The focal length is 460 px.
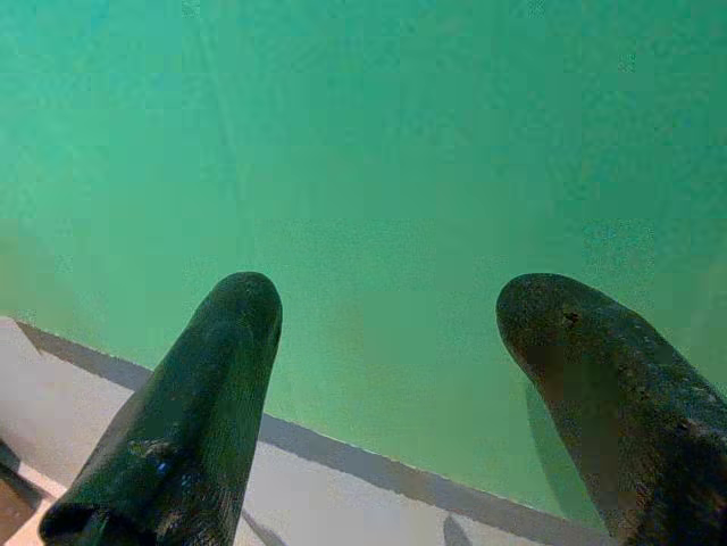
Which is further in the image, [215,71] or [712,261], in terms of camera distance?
[215,71]

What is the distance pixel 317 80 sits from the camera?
0.13 meters

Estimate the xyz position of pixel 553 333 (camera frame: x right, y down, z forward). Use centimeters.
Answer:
(3.5, 1.2, 8.3)

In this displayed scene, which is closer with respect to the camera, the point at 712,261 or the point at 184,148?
the point at 712,261

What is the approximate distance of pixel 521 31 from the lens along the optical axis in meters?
0.10

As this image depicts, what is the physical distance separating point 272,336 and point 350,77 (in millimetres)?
77

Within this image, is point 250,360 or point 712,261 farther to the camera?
point 712,261

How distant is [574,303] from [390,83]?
76mm

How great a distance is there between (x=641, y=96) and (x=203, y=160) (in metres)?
0.14

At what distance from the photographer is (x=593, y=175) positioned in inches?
4.35

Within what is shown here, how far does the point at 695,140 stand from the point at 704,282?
35mm

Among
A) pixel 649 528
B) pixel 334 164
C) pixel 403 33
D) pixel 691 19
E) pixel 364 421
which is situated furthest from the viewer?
pixel 364 421

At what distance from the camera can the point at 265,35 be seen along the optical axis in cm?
13.2

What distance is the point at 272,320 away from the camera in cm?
9.2

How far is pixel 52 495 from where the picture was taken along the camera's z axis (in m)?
0.80

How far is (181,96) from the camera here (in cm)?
15.8

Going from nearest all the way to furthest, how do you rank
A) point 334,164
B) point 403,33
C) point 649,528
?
1. point 649,528
2. point 403,33
3. point 334,164

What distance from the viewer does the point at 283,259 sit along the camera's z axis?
0.18 metres

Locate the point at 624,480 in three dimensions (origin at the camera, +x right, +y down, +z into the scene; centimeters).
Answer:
(3.8, 3.1, 6.7)

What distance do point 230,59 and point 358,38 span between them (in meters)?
0.04

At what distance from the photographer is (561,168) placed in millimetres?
113

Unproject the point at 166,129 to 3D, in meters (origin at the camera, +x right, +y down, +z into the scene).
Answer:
(-0.073, -0.051, 0.169)

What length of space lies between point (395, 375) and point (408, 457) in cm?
4.8
